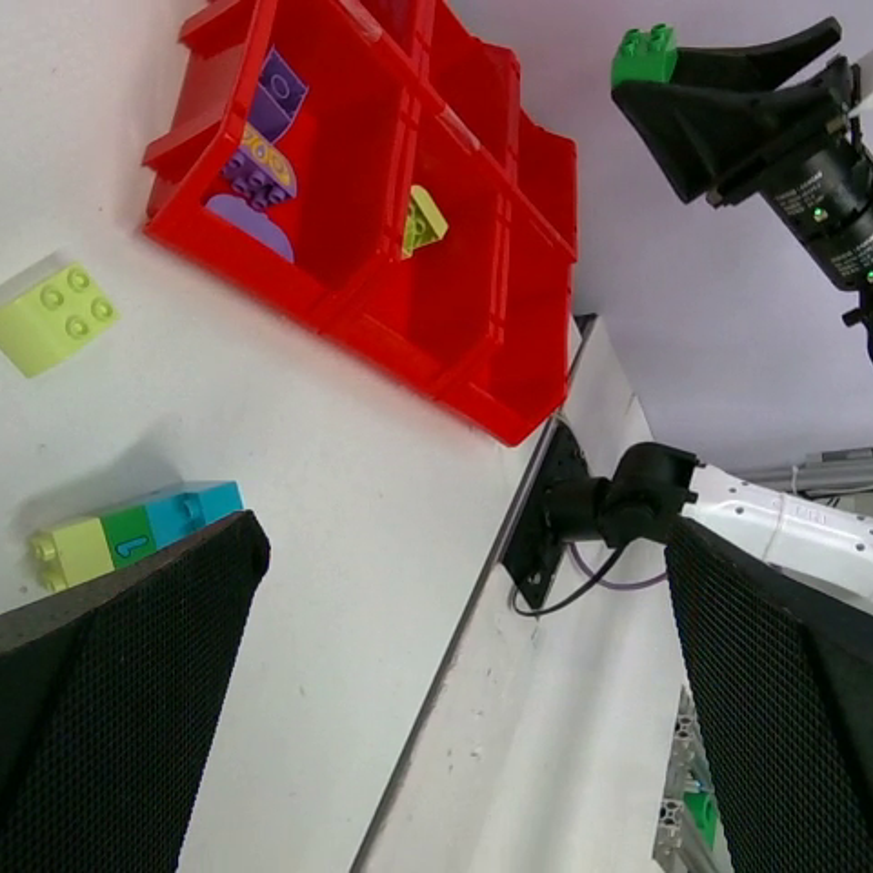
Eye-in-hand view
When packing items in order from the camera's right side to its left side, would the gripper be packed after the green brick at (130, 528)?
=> No
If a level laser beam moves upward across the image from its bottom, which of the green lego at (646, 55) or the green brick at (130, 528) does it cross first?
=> The green brick
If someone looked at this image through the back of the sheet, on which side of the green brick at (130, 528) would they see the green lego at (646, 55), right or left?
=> Left
